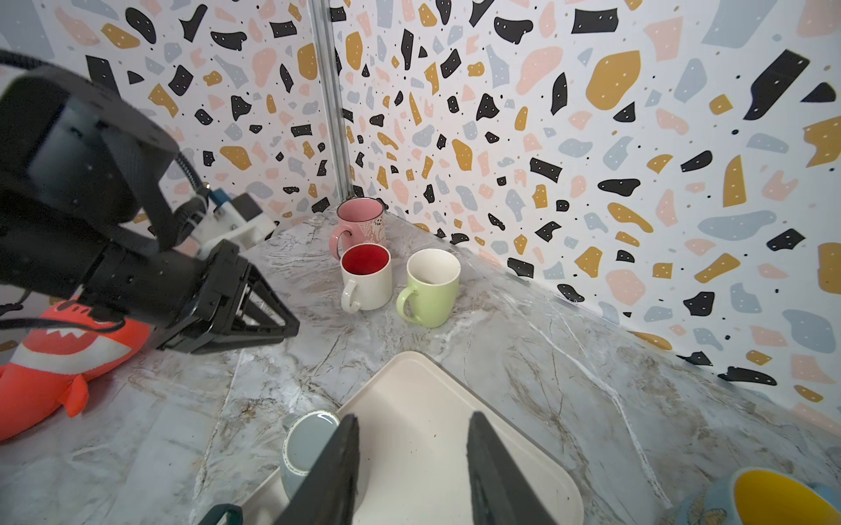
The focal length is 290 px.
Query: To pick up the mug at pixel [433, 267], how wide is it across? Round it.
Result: 8 cm
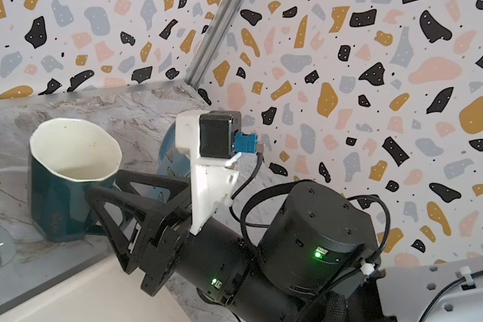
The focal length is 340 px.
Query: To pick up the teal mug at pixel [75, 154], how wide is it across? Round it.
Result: 8 cm
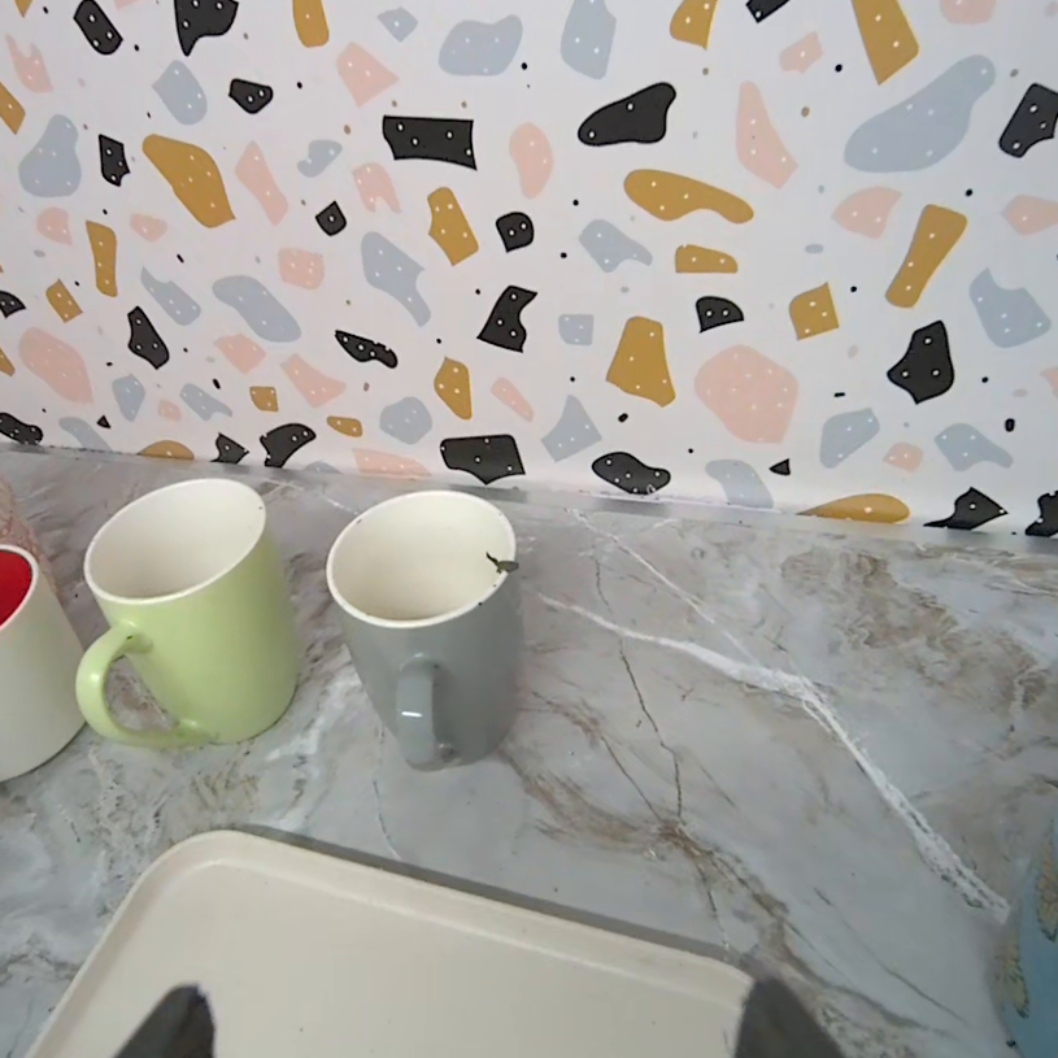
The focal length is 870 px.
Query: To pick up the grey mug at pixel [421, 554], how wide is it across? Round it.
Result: 7 cm
